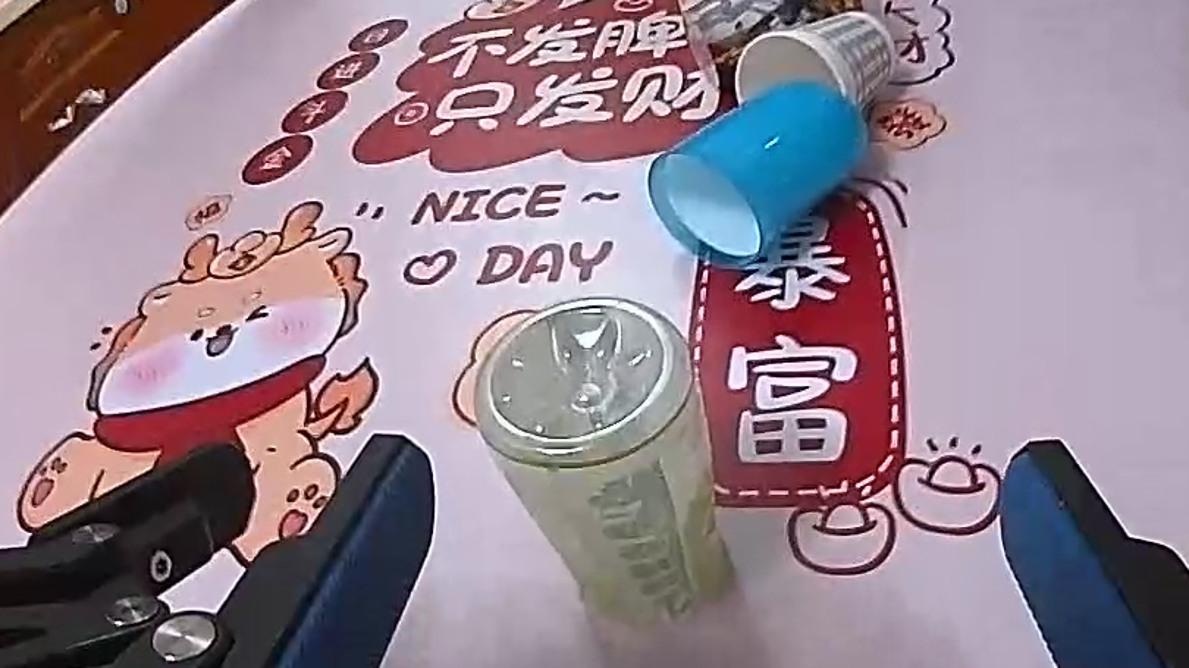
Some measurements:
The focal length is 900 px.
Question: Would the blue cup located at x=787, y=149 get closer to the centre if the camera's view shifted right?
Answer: Yes.

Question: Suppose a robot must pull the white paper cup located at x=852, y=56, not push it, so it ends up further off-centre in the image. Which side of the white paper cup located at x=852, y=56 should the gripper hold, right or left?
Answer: Right.

